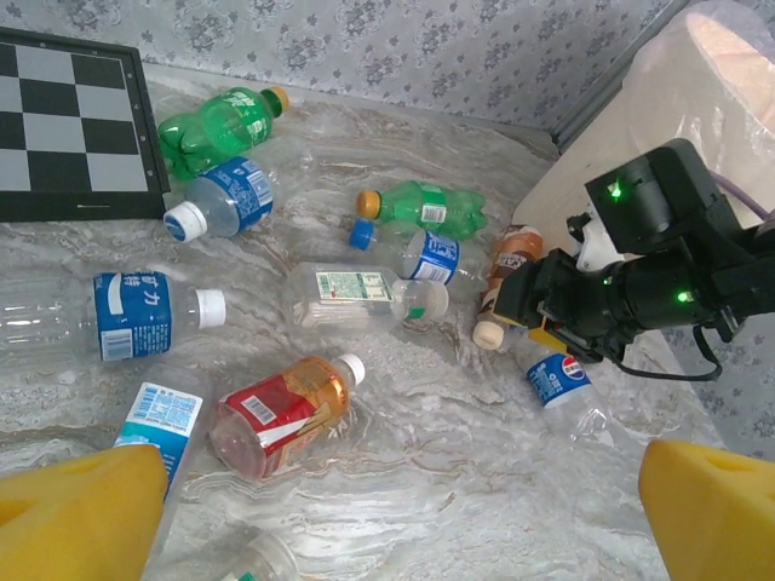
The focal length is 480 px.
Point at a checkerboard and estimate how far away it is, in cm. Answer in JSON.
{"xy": [79, 145], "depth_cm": 39.2}
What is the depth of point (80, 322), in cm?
31.1
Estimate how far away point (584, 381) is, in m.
0.500
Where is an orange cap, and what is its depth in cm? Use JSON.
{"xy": [369, 200], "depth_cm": 51.3}
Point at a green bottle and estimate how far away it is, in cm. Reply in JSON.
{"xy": [448, 212], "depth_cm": 54.5}
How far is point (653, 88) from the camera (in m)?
0.468
